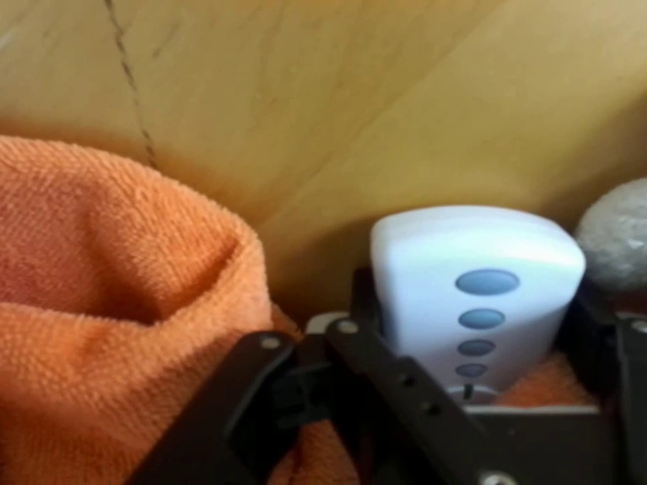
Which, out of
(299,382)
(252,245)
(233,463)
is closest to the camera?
(233,463)

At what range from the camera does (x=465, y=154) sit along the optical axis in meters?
0.142

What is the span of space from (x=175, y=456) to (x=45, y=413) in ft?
0.192

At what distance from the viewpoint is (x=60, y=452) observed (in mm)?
132

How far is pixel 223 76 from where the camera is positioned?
0.132m

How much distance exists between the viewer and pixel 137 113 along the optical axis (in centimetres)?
13.7

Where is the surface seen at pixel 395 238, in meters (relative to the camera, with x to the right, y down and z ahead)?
(0.020, -0.001, 0.135)

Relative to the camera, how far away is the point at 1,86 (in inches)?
5.28

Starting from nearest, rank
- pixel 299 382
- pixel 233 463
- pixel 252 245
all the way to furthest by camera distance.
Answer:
1. pixel 233 463
2. pixel 299 382
3. pixel 252 245

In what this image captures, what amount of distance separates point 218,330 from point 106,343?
2.5 centimetres

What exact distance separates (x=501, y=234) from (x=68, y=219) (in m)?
0.119

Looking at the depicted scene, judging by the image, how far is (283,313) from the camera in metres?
0.170

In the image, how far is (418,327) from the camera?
14.2 cm

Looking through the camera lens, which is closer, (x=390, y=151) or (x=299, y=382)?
(x=299, y=382)

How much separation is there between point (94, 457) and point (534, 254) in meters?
0.125

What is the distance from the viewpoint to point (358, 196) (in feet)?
0.489

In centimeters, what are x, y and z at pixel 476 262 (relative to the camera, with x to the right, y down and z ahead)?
(4.1, 0.5, 12.9)

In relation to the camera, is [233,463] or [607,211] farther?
[607,211]

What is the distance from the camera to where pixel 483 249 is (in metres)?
0.129

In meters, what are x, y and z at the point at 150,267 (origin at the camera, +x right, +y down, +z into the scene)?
(-0.046, 0.007, 0.137)

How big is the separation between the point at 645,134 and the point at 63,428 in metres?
0.178

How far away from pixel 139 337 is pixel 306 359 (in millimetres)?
40
